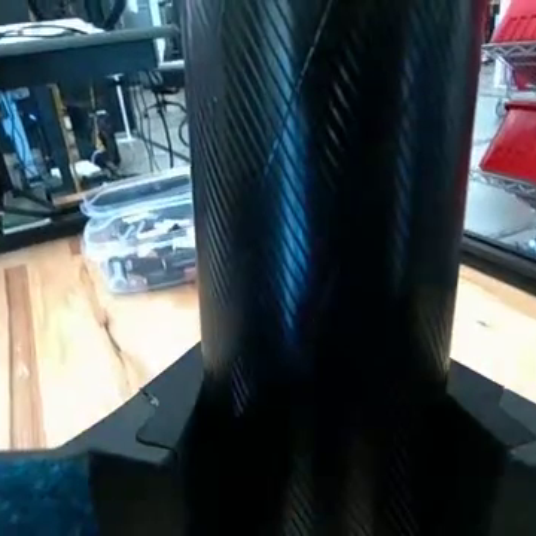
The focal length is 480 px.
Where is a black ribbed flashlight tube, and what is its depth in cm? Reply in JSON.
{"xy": [331, 82], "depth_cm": 5.4}
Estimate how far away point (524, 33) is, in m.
1.23
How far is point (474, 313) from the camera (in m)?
0.32
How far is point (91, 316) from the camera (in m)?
0.38
